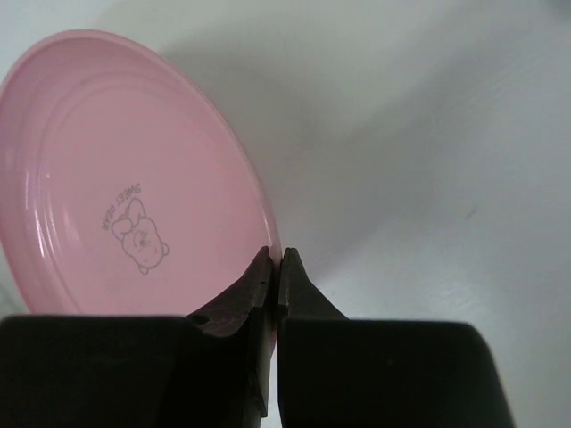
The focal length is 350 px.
**Question:** I'd like the distance from the camera to the pink plate @ column 134, row 178.
**Answer:** Around 177 mm.

**Question:** If I'm looking through this camera, how far away is the spot at pixel column 435, row 139?
**Answer:** Around 237 mm.

**Question:** Is the spot at pixel column 494, row 283 less than 100 mm away from where the picture was taken? True or false?
**Answer:** False.

**Question:** camera to the spot at pixel column 224, row 170 longer than camera to the spot at pixel column 474, row 13? True or false?
**Answer:** False.

**Question:** What's the camera depth reading for the spot at pixel column 132, row 242?
**Answer:** Around 185 mm.

**Question:** How far is the spot at pixel column 40, row 38 from me, looking through this camera?
**Answer:** Around 248 mm.

**Question:** So how far is the pink plate @ column 134, row 178 from the spot at pixel column 40, row 38?
**Answer:** Around 163 mm.

